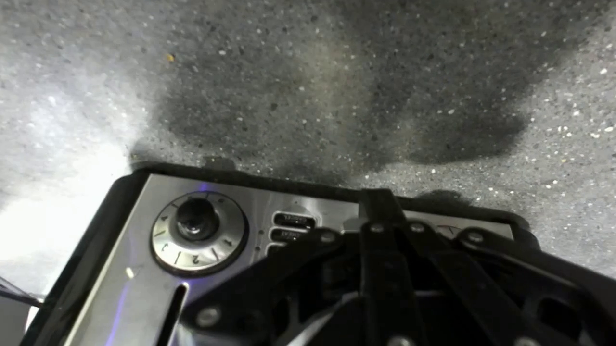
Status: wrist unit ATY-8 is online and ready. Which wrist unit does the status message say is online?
ATY-8
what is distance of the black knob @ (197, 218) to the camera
17.4 cm
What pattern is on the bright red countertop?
It's grey, not red, with small speckles.
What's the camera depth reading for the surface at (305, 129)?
19.2 cm
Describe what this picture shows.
A black gripper is over a silver and black appliance with a dial and buttons, which sits on a speckled grey surface.
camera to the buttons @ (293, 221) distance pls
20.7 cm
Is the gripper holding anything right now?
I can't see anything clearly held in the gripper, which is over the silver appliance.
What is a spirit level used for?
It is used to check whether a surface is level or upright.
